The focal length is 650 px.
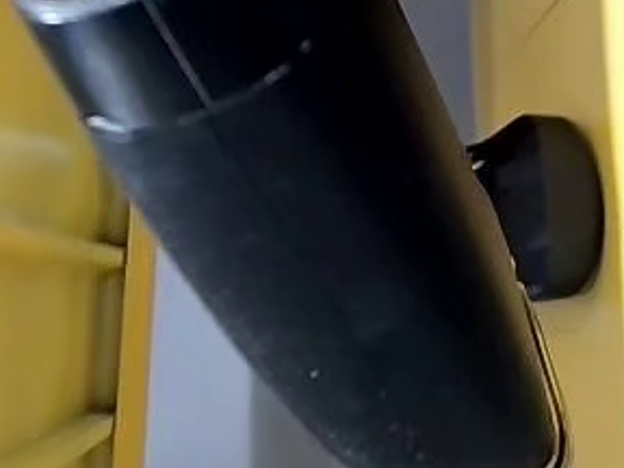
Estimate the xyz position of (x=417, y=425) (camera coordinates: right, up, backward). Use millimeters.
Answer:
(13, -23, -81)

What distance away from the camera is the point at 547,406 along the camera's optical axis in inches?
3.54

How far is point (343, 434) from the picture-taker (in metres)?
0.083

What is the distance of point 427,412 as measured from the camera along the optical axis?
8.0 centimetres

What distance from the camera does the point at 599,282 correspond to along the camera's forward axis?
398 mm

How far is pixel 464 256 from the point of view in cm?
7.0

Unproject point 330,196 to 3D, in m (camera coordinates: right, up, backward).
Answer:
(0.002, 0.004, -0.061)

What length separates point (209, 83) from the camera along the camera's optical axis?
0.053 metres

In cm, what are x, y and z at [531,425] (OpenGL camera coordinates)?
(2.9, -2.6, -8.7)

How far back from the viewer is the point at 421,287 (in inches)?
2.71

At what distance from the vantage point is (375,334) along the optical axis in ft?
0.234

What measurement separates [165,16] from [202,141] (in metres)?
0.011

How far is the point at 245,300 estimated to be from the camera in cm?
6.9
